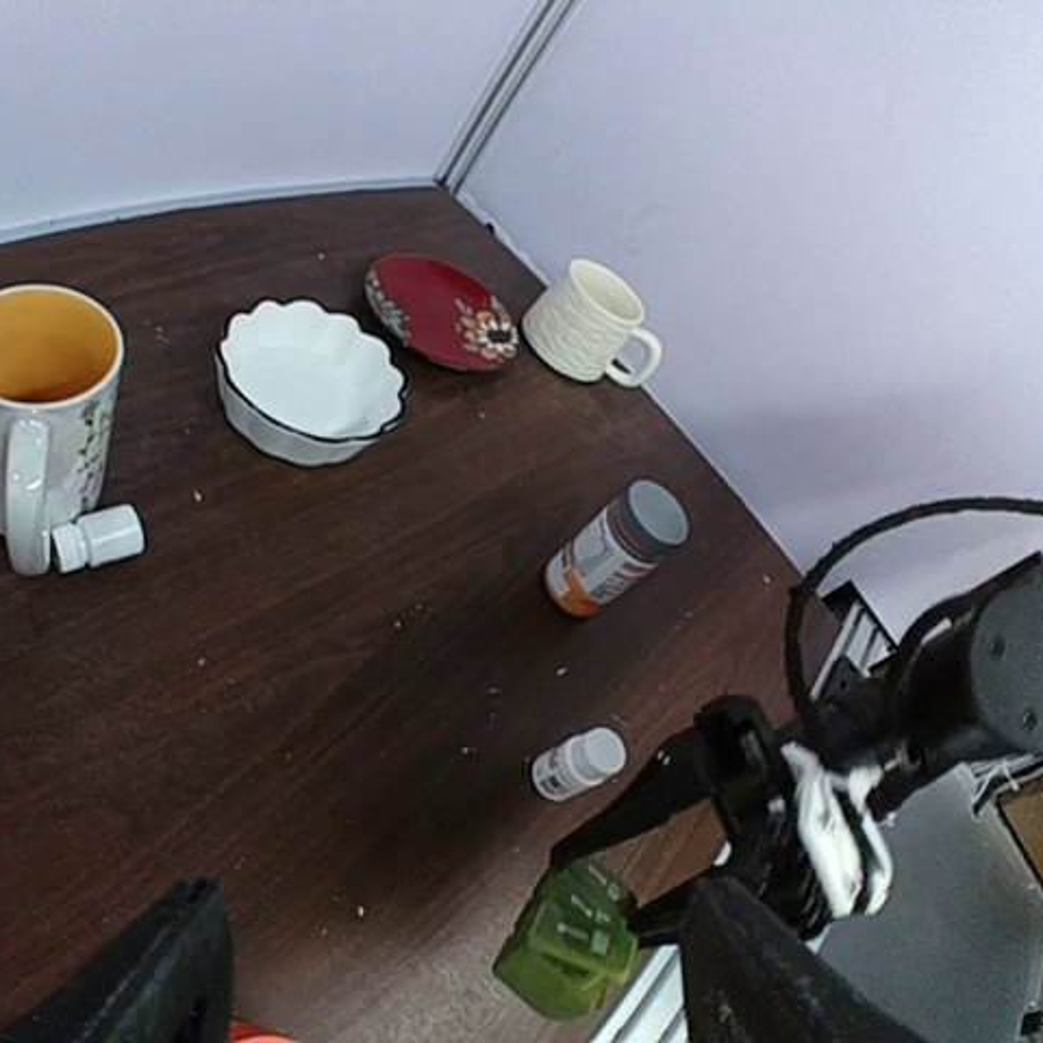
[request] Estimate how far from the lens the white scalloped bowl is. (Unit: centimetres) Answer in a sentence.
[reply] From the viewpoint of this photo, the white scalloped bowl is 53.3 centimetres away.
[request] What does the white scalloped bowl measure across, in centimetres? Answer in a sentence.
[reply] In reality, the white scalloped bowl is 13.6 centimetres wide.
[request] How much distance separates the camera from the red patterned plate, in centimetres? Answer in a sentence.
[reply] Looking through the camera, the red patterned plate is about 66.7 centimetres away.
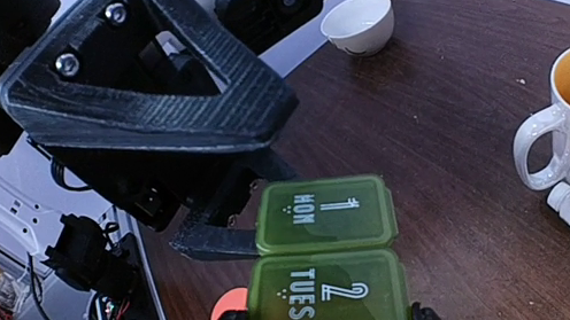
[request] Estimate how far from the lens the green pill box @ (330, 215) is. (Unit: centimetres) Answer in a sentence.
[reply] From the viewpoint of this photo, the green pill box @ (330, 215) is 11.4 centimetres away.
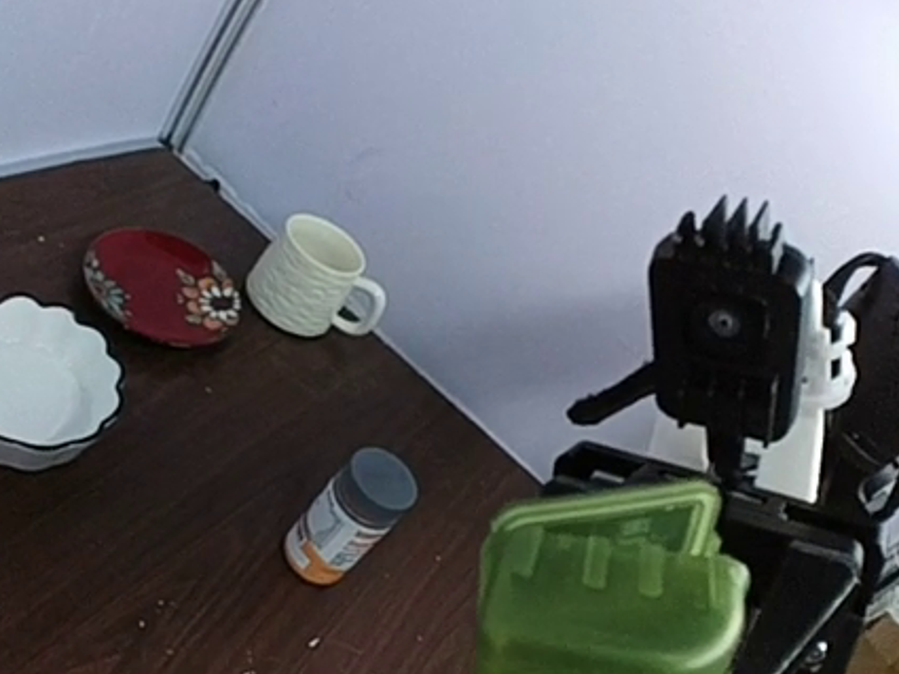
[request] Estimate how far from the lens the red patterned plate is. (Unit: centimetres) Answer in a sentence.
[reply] From the viewpoint of this photo, the red patterned plate is 62.7 centimetres away.
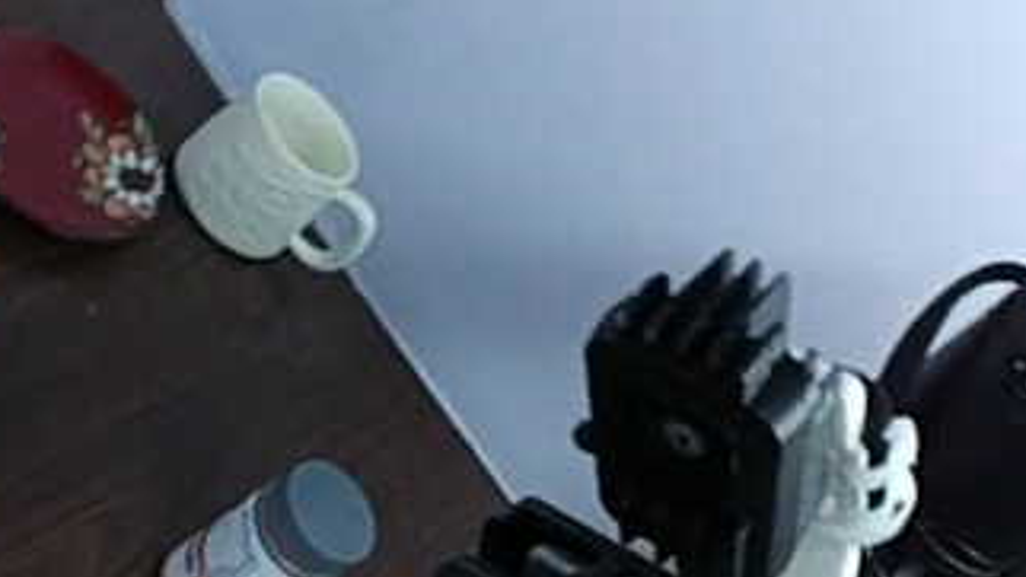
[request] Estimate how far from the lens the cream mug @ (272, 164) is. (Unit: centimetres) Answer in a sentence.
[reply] From the viewpoint of this photo, the cream mug @ (272, 164) is 65.5 centimetres away.
